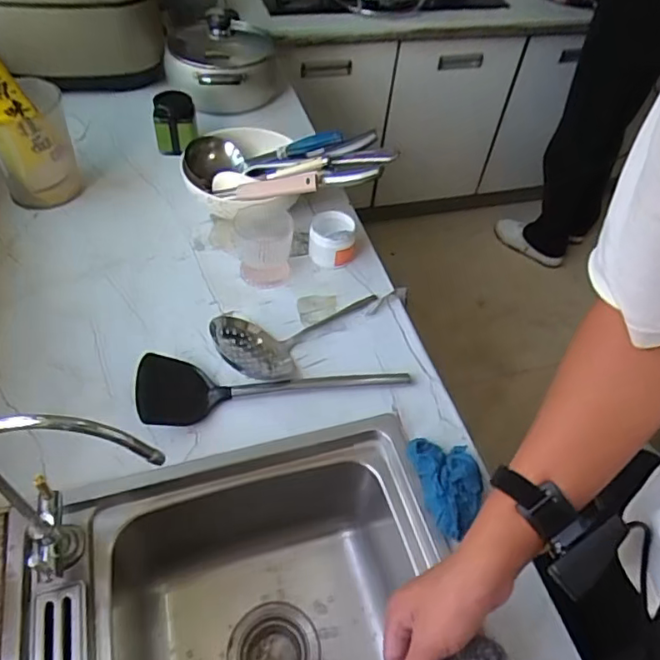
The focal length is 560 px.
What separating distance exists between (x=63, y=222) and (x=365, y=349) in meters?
0.508

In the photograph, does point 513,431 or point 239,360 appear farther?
point 513,431

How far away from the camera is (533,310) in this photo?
1.879 metres

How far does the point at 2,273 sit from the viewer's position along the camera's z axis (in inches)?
32.11

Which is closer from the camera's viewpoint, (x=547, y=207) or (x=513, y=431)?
(x=513, y=431)

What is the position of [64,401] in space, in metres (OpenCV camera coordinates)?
(-0.325, 0.087, 0.698)

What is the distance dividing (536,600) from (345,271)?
49.6 centimetres

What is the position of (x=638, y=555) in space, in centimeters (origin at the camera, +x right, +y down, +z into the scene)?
(28.1, 20.5, 51.2)

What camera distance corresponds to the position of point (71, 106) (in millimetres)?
1180

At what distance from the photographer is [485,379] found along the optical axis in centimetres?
173.5

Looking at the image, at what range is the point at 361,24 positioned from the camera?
1520 mm

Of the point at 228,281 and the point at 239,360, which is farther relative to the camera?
the point at 228,281

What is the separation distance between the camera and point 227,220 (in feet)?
2.882

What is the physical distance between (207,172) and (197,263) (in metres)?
0.165

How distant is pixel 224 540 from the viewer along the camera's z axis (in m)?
0.729

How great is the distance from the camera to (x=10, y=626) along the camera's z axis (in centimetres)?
53.3

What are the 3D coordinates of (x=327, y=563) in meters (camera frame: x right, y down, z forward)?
(-0.004, 0.307, 0.750)

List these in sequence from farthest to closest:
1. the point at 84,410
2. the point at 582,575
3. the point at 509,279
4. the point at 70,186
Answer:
the point at 509,279, the point at 70,186, the point at 84,410, the point at 582,575

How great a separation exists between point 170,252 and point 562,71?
5.207ft

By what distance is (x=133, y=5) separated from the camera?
47.68 inches

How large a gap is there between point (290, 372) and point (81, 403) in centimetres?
25.8

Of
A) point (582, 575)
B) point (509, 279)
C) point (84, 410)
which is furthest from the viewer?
point (509, 279)

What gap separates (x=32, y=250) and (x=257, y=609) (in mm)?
602
